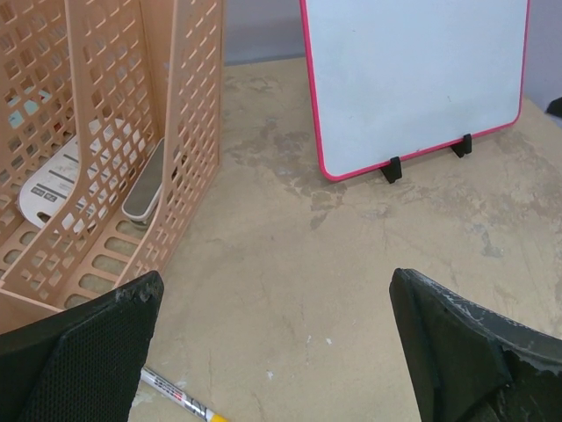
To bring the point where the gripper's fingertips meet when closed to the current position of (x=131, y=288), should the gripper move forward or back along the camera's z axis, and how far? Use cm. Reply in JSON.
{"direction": "back", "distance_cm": 2.9}

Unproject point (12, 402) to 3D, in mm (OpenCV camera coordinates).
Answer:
(-50, 36, 73)

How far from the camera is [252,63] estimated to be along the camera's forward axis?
654 mm

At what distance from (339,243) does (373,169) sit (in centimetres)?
12.2

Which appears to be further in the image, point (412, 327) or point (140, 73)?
point (140, 73)

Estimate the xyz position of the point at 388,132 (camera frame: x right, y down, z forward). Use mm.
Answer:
(147, -107, 507)

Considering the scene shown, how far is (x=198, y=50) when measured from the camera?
316 mm

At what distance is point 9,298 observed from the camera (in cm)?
30.4

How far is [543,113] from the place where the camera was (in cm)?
71.2

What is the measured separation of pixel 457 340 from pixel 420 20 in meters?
0.50

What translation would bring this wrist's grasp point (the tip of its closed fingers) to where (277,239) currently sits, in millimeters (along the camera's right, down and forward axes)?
(-4, 8, 312)

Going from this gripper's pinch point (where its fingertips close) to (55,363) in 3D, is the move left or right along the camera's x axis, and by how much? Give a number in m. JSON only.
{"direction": "left", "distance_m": 0.050}

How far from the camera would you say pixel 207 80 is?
36.1 cm

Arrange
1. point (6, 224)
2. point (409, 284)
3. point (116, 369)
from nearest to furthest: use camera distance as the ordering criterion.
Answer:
point (116, 369) → point (409, 284) → point (6, 224)

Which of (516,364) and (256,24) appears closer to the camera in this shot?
(516,364)

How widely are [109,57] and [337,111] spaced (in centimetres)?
25.3

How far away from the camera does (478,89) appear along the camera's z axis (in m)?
0.57

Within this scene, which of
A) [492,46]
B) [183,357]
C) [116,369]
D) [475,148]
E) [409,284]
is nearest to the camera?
[116,369]

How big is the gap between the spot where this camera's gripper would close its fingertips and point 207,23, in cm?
25.5

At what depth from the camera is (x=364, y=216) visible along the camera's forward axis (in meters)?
0.50

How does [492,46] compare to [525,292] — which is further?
[492,46]

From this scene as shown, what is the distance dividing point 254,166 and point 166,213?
0.18m

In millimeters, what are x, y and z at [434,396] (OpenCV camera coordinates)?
(46, 56, 111)

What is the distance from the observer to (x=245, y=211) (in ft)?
1.56

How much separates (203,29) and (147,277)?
25.0 centimetres

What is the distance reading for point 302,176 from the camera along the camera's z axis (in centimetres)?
52.5

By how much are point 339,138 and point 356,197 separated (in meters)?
0.09
